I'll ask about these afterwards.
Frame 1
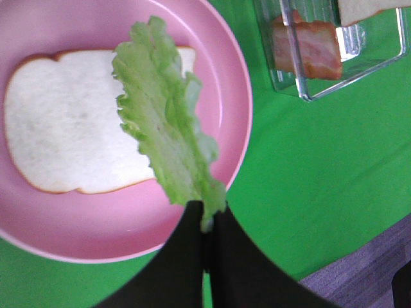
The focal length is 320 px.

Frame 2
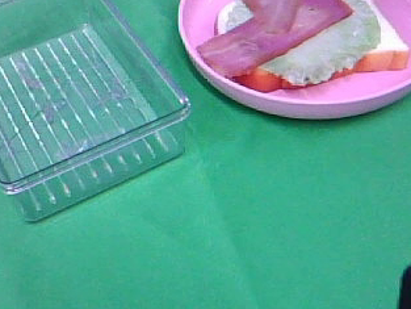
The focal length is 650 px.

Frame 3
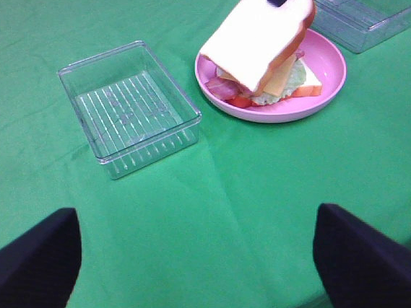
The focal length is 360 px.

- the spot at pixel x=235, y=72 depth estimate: 42 centimeters
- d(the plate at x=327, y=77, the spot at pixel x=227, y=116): 16 centimeters
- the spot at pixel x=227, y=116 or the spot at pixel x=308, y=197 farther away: The spot at pixel x=227, y=116
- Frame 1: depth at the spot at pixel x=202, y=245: 9 centimeters
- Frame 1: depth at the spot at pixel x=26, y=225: 22 centimeters
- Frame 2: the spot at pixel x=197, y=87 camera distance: 51 centimeters
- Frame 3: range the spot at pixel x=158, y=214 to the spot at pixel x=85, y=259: 9 centimeters
